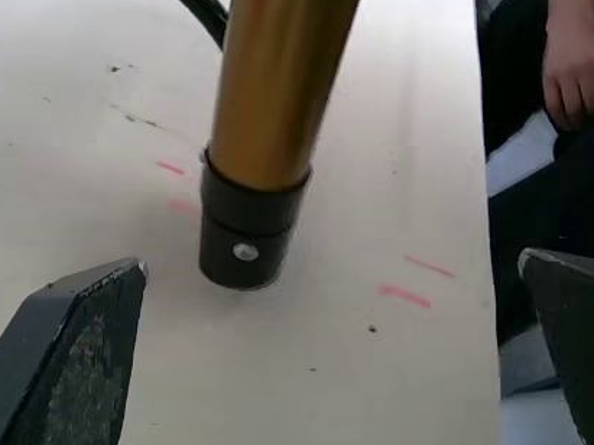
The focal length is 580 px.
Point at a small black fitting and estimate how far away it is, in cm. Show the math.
Location: (247, 223)
Opposite edges: (203, 216), (289, 234)
Span in pixels = sqrt((289 - 203)^2 + (234 - 216)^2) = 88 px
Actual span ≈ 2.5 cm
Depth = focal length * actual span / span in pixels = 580 * 2.5 / 88 = 16.5 cm
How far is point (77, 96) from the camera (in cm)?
22.3
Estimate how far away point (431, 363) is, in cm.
17.9
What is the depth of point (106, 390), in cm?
8.0
